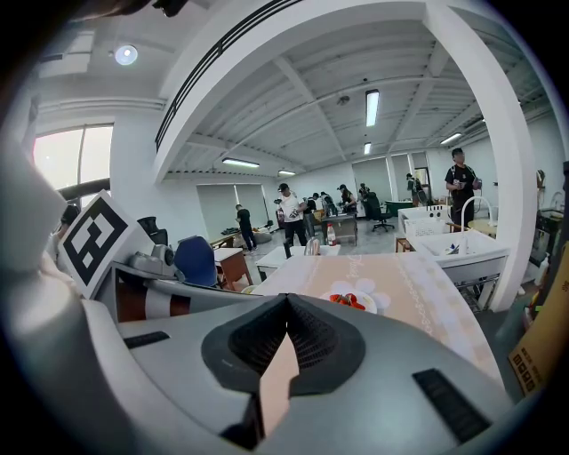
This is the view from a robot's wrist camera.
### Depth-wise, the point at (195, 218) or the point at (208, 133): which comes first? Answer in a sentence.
The point at (208, 133) is nearer.

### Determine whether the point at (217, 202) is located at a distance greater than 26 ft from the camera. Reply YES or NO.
NO.

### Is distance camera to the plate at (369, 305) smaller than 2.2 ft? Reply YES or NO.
YES.

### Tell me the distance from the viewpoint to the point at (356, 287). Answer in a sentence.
The point at (356, 287) sits about 1.2 ft away.

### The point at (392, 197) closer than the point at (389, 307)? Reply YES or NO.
NO.

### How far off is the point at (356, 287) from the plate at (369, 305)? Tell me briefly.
0.3 ft

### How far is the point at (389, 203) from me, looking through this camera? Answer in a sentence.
Its depth is about 13.7 ft.

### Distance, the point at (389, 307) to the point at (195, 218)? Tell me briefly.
14.7 ft or so.

